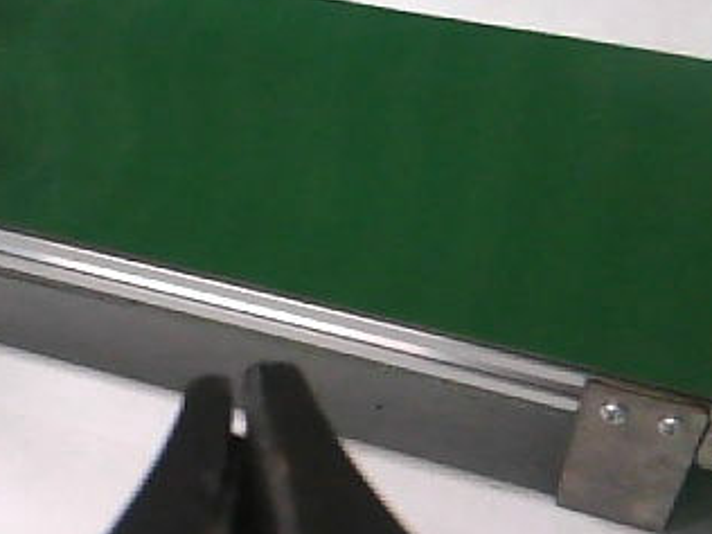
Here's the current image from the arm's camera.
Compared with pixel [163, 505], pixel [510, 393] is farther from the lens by 25.0 cm.
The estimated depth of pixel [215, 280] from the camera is 34.1 cm.
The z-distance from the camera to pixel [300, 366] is 37.8 cm.
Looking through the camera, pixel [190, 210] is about 35.6 cm away.
